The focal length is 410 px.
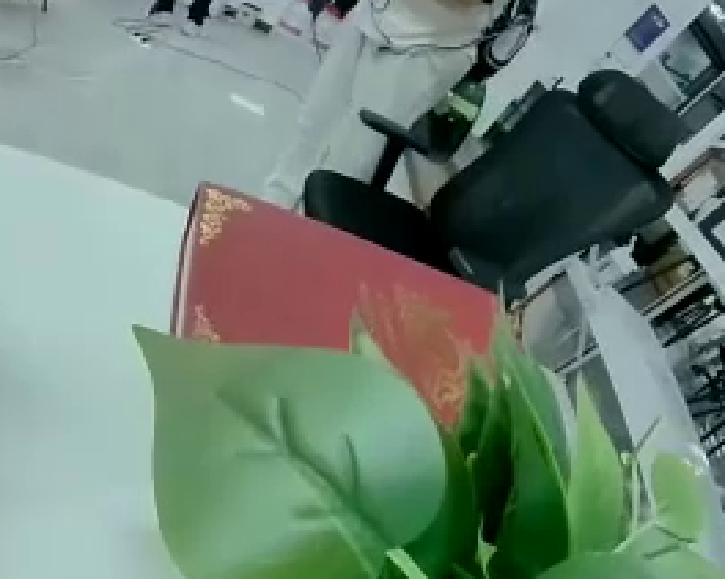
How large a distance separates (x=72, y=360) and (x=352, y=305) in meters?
0.163

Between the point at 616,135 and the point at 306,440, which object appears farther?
the point at 616,135

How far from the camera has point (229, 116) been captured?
2429 mm

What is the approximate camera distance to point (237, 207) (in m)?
0.263

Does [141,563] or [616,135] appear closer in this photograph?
[141,563]

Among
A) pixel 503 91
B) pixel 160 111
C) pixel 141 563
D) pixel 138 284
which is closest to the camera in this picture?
pixel 141 563

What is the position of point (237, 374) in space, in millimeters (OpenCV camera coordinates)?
(-30, 20, 95)

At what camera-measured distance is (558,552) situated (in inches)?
3.56

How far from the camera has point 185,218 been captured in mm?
302

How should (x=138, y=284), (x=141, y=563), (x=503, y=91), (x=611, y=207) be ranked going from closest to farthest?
(x=141, y=563)
(x=138, y=284)
(x=611, y=207)
(x=503, y=91)

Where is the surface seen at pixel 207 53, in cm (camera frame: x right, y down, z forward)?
(-111.7, -183.1, 297.0)

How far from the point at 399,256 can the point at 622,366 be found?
1151 mm

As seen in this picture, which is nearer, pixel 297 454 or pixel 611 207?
pixel 297 454

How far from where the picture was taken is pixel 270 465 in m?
0.086

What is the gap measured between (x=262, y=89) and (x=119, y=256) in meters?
3.102

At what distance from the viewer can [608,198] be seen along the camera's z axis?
975mm

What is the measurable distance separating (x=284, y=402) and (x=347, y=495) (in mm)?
27

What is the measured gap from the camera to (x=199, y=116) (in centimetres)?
227.5

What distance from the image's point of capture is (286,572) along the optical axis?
0.260 feet

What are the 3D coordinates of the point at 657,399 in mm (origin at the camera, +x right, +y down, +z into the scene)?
(977, 309, 1182)

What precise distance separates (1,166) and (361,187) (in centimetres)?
106.6

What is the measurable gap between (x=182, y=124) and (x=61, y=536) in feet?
7.864

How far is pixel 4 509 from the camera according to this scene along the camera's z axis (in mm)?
122
